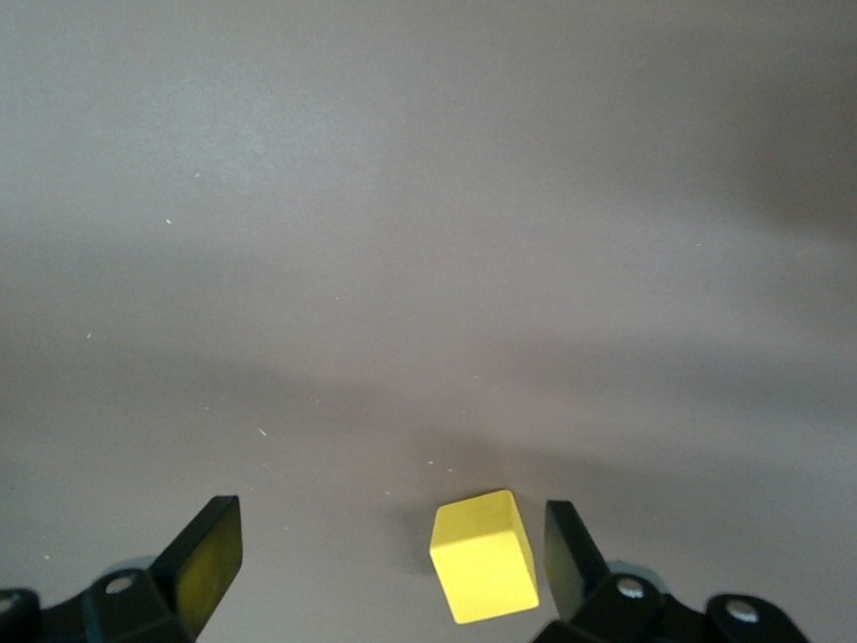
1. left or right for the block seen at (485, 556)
right
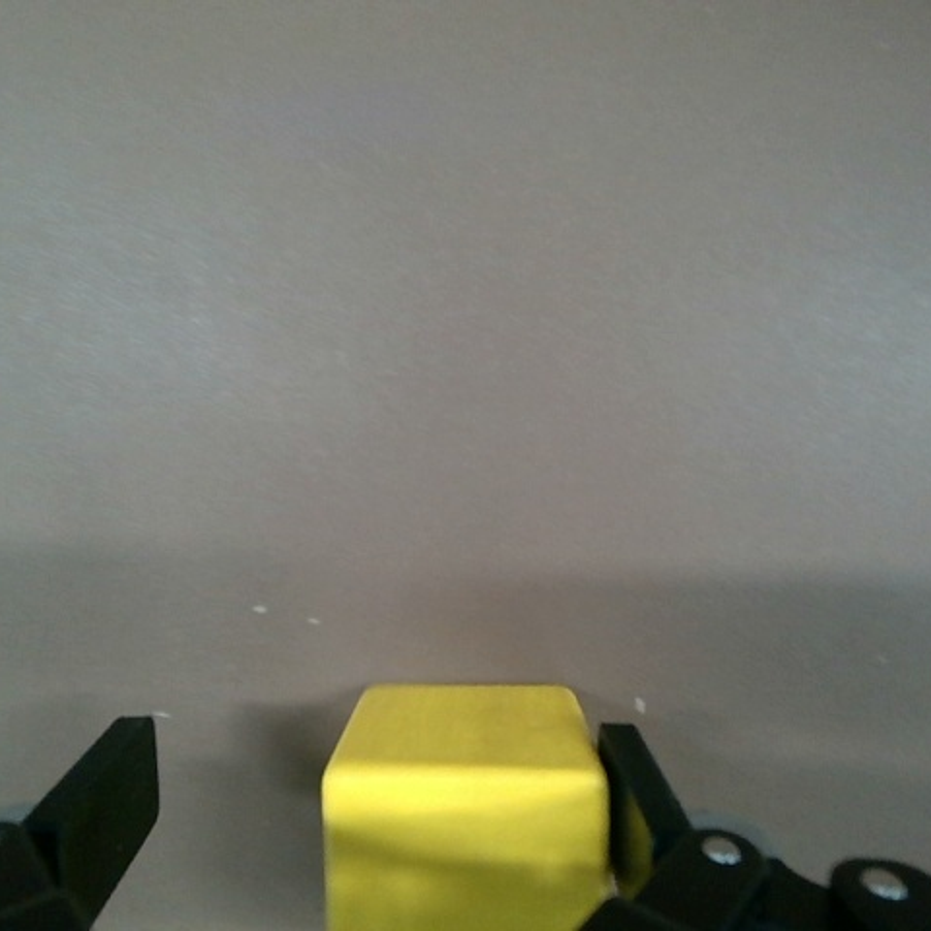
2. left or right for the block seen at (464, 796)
right
